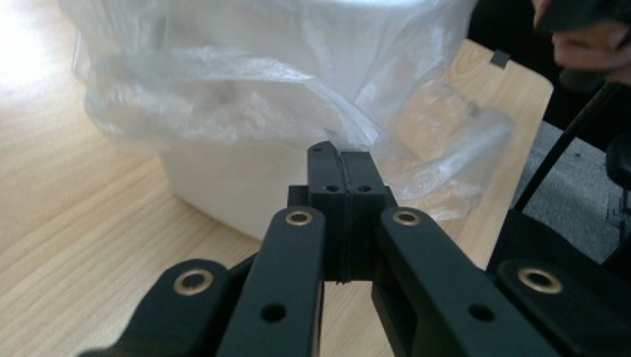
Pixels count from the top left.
**Is pixel [180, 189] more than 20 in from where the picture was taken? Answer yes or no.**
No

**3 in: is pixel [34, 265] farther than that from the camera? Answer yes or no.**
Yes

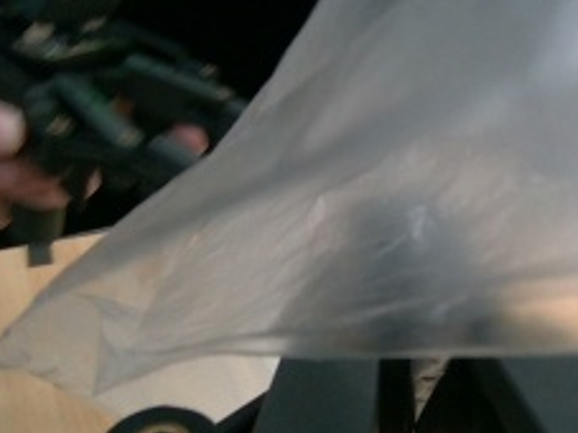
**Is pixel [8, 299] more than 40 in from where the picture was taken? Answer yes or no.**
No

**25 in: is pixel [248, 75] farther than that from the camera? Answer yes or no.**
Yes

